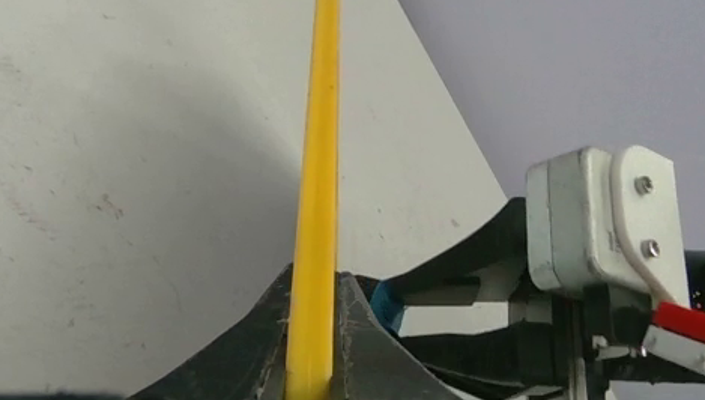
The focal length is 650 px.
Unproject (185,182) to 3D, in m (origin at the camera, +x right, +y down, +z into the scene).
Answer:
(-0.105, -0.011, 0.409)

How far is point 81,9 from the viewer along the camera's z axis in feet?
1.370

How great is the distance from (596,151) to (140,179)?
271 millimetres

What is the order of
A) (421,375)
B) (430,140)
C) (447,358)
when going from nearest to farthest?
(421,375) < (447,358) < (430,140)

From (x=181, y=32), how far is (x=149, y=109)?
97mm

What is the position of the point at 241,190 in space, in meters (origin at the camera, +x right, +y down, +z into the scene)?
(-0.076, -0.007, 0.446)

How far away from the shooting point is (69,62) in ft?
1.266

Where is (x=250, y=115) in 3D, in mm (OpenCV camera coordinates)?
(-79, -65, 501)

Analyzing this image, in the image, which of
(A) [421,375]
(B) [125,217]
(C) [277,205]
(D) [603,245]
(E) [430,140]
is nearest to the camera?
(A) [421,375]

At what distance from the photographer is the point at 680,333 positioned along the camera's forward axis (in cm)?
16.9

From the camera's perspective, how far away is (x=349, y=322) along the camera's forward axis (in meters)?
0.107

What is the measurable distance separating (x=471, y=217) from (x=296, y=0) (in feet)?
0.972

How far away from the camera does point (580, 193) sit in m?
0.190

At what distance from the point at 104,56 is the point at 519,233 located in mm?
292

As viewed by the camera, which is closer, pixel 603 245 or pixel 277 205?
pixel 603 245

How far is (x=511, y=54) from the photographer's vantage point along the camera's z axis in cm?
86.3

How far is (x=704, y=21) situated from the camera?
73.0 cm

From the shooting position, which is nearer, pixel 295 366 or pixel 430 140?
pixel 295 366

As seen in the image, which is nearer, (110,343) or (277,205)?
(110,343)

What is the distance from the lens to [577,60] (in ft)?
2.670

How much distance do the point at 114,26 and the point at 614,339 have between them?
14.77 inches

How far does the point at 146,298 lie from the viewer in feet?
1.117

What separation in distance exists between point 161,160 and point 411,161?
32.8cm
